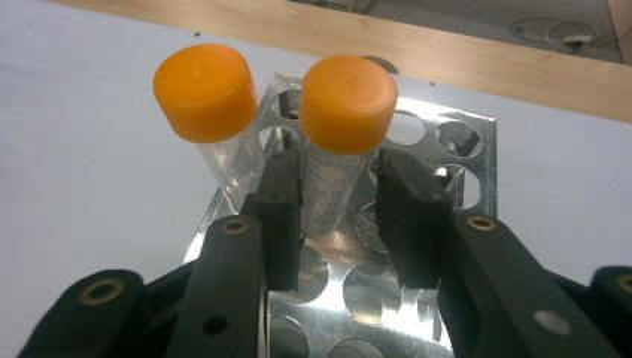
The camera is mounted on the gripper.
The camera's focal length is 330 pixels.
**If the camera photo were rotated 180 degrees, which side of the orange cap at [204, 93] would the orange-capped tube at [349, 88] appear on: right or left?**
left

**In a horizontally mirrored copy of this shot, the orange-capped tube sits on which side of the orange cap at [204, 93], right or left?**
left

